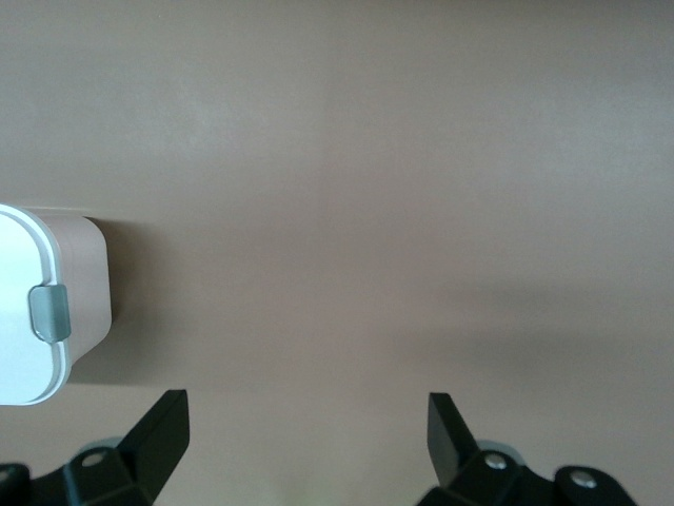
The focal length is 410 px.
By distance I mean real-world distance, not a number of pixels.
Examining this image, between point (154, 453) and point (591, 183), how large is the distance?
0.607m

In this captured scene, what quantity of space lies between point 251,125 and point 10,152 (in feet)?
1.143

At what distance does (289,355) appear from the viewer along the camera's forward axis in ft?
2.008

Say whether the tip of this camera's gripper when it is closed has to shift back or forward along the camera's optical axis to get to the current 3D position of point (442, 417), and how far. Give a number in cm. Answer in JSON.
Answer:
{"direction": "back", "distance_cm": 3.7}

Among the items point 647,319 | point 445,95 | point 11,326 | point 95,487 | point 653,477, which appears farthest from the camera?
point 653,477

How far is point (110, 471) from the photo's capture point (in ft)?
0.347

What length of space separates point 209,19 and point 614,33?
1.727 ft

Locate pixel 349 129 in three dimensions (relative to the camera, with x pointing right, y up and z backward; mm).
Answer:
(13, 170, -551)

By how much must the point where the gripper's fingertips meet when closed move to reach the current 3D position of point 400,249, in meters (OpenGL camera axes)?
(0.097, 0.067, -0.414)

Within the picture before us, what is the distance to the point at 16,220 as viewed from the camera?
0.431 m

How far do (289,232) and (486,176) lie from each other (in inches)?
11.14

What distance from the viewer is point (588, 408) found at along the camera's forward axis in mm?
610

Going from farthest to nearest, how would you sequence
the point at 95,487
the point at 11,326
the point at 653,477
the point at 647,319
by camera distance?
the point at 653,477 > the point at 647,319 > the point at 11,326 > the point at 95,487

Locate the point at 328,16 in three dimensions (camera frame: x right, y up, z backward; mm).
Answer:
(-15, 310, -527)

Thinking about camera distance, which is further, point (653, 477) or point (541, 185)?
point (653, 477)

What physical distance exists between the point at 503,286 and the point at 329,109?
348mm

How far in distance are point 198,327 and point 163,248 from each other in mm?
127

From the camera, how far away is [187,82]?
1.798 ft

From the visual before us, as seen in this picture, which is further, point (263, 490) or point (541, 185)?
point (263, 490)

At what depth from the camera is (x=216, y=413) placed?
2.078 ft

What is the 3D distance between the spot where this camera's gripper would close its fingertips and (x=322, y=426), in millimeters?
510

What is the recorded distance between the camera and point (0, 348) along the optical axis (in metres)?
0.453

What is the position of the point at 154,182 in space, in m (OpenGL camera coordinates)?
(-0.262, 0.101, -0.574)

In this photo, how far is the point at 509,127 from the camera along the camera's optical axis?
1.783 ft

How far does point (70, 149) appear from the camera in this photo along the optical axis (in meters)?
0.569

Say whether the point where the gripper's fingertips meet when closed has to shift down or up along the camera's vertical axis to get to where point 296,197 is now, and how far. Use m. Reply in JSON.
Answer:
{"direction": "up", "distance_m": 0.139}

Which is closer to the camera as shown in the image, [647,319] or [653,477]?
[647,319]
